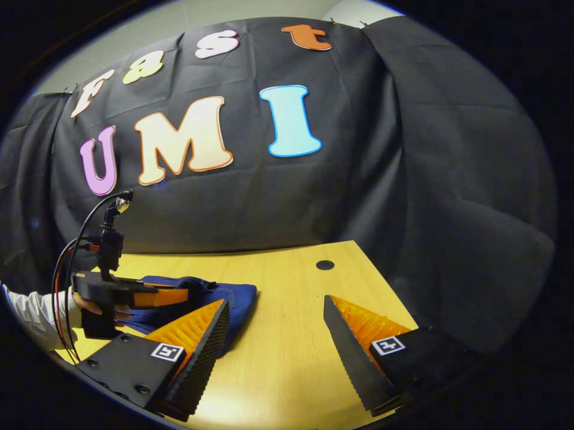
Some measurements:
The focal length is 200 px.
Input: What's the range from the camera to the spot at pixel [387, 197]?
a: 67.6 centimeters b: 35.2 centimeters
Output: a: 67.6 centimeters
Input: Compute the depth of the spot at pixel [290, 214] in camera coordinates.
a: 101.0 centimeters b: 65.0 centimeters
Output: b: 65.0 centimeters
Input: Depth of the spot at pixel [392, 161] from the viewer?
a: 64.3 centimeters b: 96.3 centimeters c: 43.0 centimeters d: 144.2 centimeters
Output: a: 64.3 centimeters
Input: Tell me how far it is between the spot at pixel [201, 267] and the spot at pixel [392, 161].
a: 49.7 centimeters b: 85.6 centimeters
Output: b: 85.6 centimeters
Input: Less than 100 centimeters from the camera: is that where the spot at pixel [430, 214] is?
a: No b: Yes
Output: b: Yes
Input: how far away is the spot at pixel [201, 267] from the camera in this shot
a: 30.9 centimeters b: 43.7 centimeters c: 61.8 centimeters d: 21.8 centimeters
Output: c: 61.8 centimeters
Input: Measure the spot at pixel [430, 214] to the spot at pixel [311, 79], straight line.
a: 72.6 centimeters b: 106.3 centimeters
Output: a: 72.6 centimeters
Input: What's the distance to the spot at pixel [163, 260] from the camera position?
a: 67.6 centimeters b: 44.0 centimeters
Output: a: 67.6 centimeters
